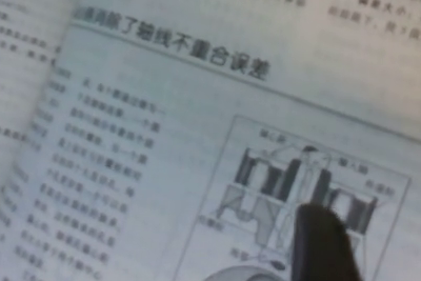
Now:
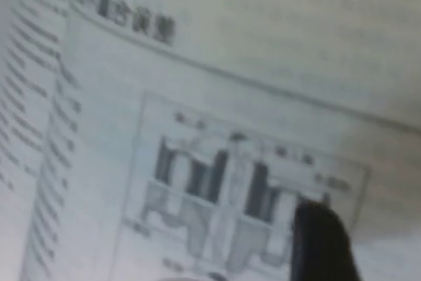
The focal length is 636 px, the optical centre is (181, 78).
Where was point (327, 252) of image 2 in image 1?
on the gripper
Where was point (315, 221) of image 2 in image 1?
on the gripper
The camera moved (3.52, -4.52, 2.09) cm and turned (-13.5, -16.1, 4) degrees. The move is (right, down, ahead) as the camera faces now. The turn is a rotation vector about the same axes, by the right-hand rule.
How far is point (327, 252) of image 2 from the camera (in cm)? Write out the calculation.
Same point in image 1: it moves with the camera, so can't triangulate
Depth: about 9.5 cm
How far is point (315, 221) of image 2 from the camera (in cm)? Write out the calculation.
Same point in image 1: it moves with the camera, so can't triangulate
Depth: about 10.6 cm
